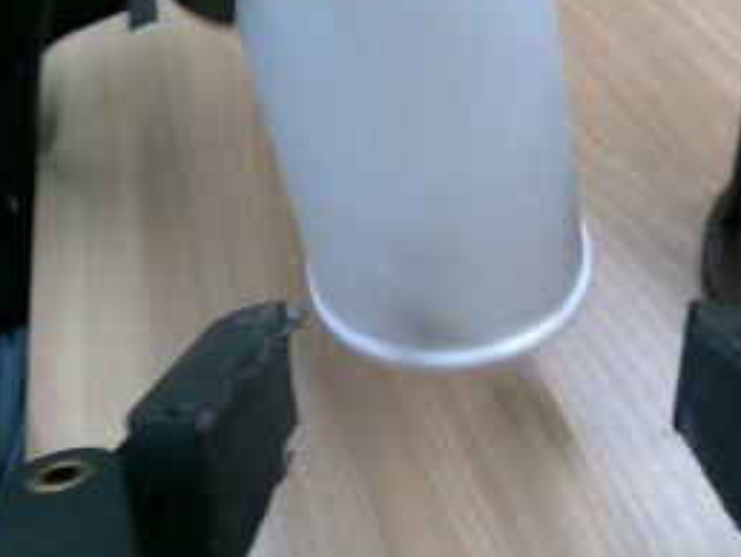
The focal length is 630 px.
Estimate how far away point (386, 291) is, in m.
0.135
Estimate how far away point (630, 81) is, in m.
0.275
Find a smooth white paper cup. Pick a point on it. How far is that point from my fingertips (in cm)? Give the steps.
Where the fingertips would meet: pixel (483, 358), depth: about 11.2 cm
Smooth white paper cup: pixel (403, 55), depth: about 10.4 cm
Ahead = object depth - fingertip depth = 10.4 - 11.2 = -0.8 cm
Right of the fingertips: about -1.4 cm
Down from the fingertips: about -5.1 cm
Total distance = sqrt(ahead^2 + right^2 + down^2) = sqrt((-0.8)^2 + (-1.4)^2 + (-5.1)^2) = 5.3 cm
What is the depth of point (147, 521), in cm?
6.8
